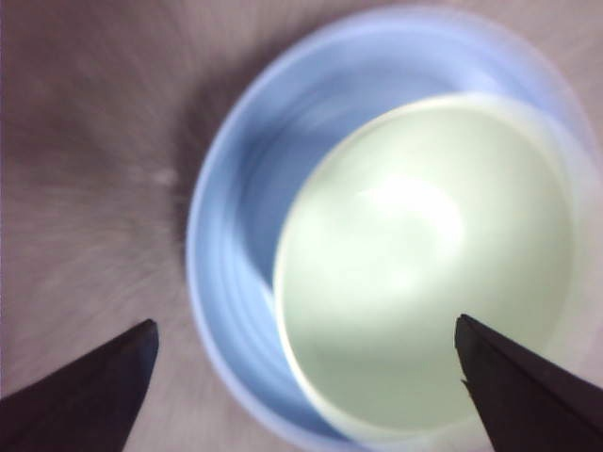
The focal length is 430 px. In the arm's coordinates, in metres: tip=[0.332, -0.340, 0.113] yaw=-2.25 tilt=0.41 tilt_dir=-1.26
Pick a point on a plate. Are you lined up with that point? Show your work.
Plate: pixel (227, 245)
Spot straight below the gripper: (286, 301)
Gap right in the picture ~ -0.021 m
Gap up in the picture ~ 0.019 m
Picture right, in the arm's axes = (cos(yaw), sin(yaw)) = (cos(-2.25), sin(-2.25)) = (-0.628, -0.778)
Picture up, in the arm's axes = (-sin(yaw), cos(yaw)) = (0.778, -0.628)
Move = gap right * picture right + gap up * picture up = -0.021 * (-0.628, -0.778) + 0.019 * (0.778, -0.628) = (0.028, 0.004) m
Goal = tip + move = (0.332, -0.340) + (0.028, 0.004) = (0.360, -0.336) m
Distance to move = sqrt(0.028**2 + 0.004**2) = 0.028 m
Lined up (within 0.02 m)? 0.028 >= 0.02, so no
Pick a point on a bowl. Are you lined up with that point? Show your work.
Bowl: pixel (424, 265)
Spot straight below the gripper: (286, 301)
Gap right in the picture ~ 0.081 m
Gap up in the picture ~ 0.006 m
Picture right, in the arm's axes = (cos(yaw), sin(yaw)) = (cos(-2.25), sin(-2.25)) = (-0.628, -0.778)
Picture up, in the arm's axes = (-sin(yaw), cos(yaw)) = (0.778, -0.628)
Move = gap right * picture right + gap up * picture up = 0.081 * (-0.628, -0.778) + 0.006 * (0.778, -0.628) = (-0.046, -0.067) m
Goal = tip + move = (0.332, -0.340) + (-0.046, -0.067) = (0.286, -0.407) m
Distance to move = sqrt((-0.046)**2 + (-0.067)**2) = 0.081 m
Lined up (within 0.02 m)? 0.081 >= 0.02, so no
